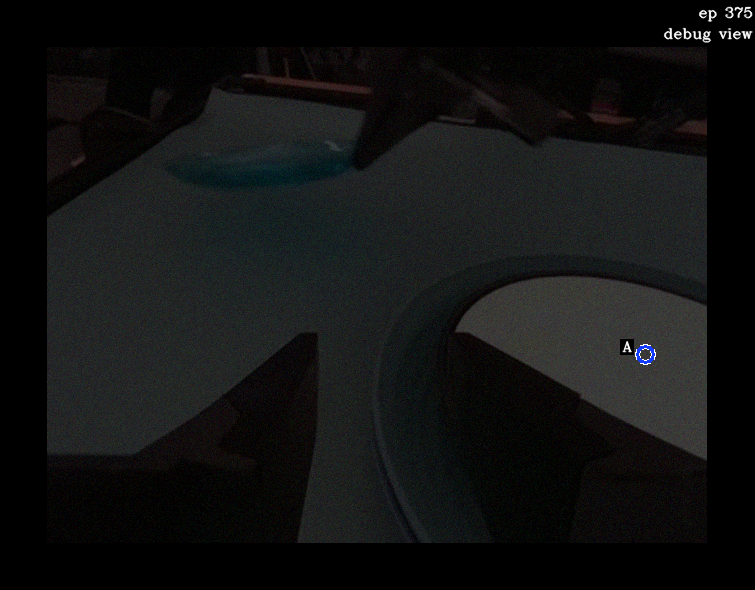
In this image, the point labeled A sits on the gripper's right.
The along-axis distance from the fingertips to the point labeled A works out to 14.7 cm.
